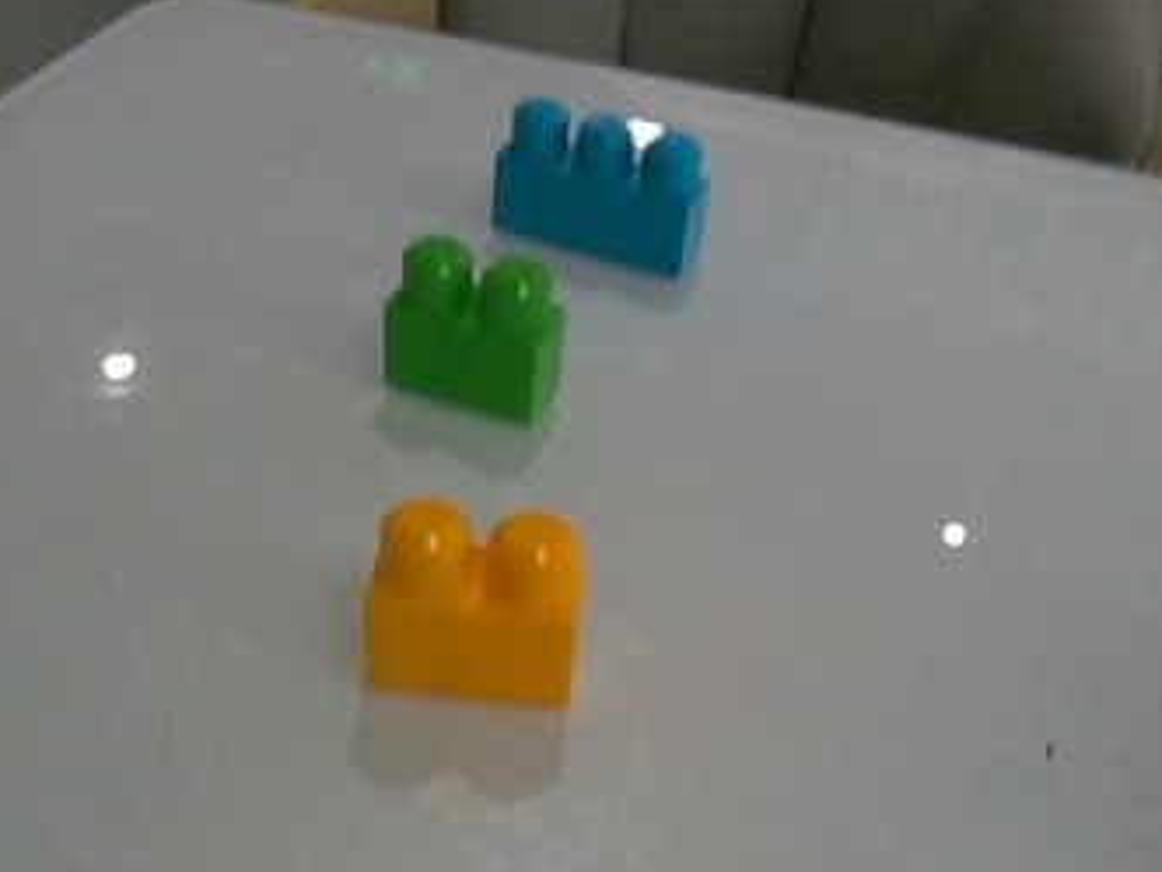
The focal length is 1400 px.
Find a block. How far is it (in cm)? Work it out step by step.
Location: (470, 618)
Endpoints: (368, 589), (580, 613)
Size in the image = sqrt((580 - 368)^2 + (613 - 589)^2) = 213 px
Actual size: about 6.2 cm
Distance = focal length * actual size / size in the image = 1400 * 6.2 / 213 = 40.8 cm
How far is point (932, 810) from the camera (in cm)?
41.3
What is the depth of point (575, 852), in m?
0.392
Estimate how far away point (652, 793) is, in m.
0.410
